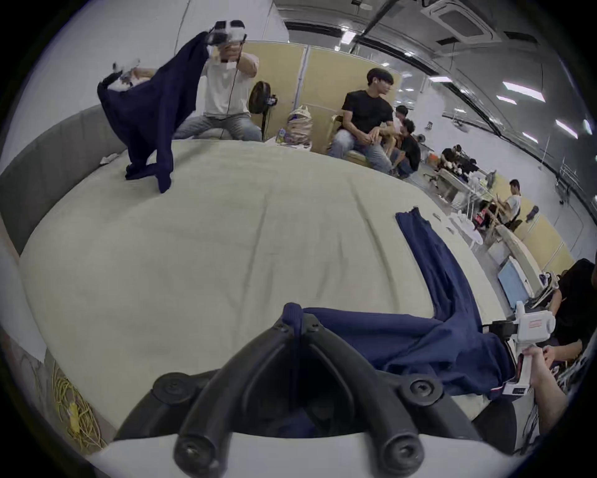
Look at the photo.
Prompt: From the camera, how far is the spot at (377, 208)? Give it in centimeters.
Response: 55.3 centimeters or so.

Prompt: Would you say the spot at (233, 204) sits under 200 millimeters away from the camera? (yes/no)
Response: No

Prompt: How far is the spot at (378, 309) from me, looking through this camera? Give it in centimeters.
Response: Looks like 27.8 centimeters.

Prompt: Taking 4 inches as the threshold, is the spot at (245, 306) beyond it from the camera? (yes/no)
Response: Yes

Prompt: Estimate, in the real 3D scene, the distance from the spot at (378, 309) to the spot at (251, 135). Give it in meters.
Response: I get 1.094 meters.

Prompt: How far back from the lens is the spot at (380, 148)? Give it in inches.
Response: The spot at (380, 148) sits about 46.4 inches away.

